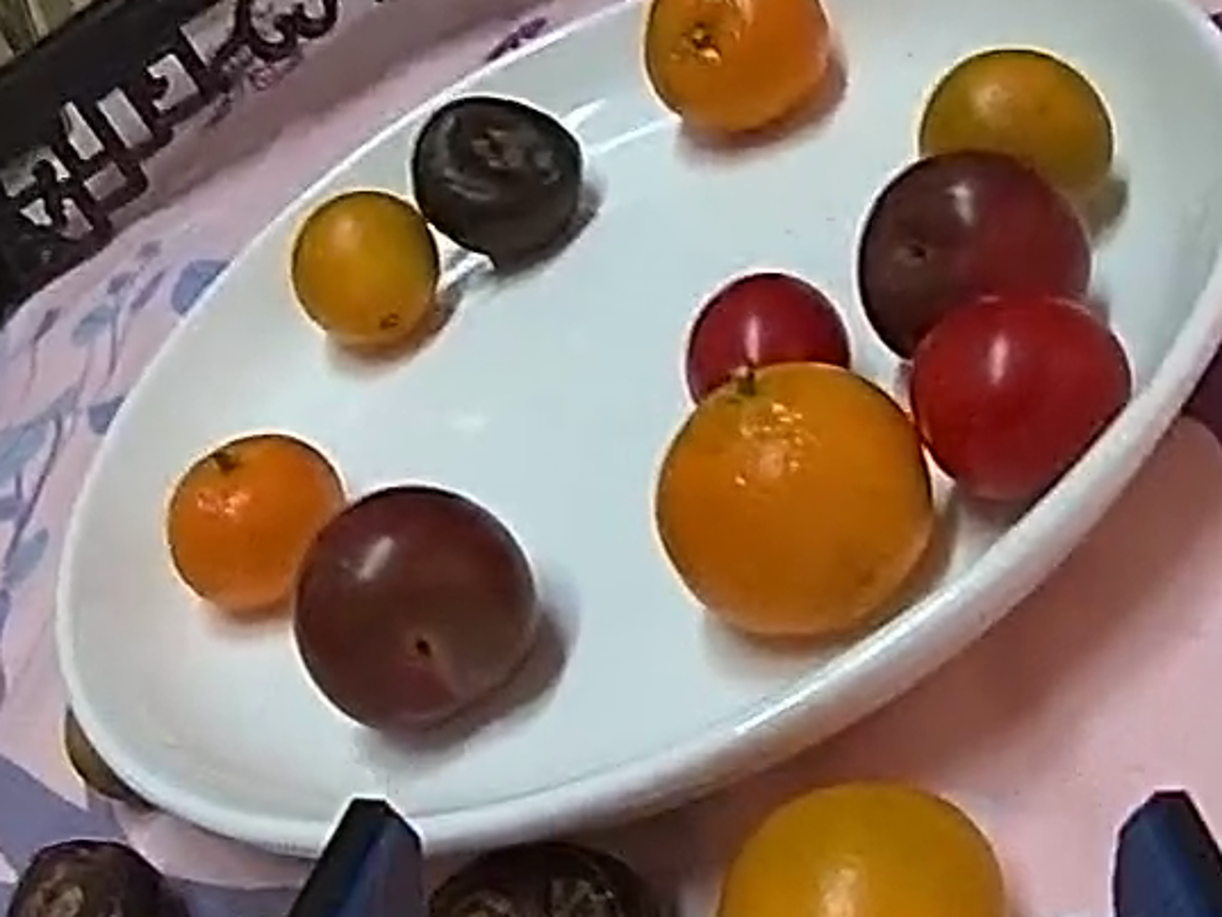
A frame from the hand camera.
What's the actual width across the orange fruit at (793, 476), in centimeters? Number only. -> 4.0
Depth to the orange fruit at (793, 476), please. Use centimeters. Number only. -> 19.5
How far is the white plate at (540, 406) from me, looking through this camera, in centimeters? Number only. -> 29.4
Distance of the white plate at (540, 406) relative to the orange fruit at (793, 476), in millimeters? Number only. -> 113
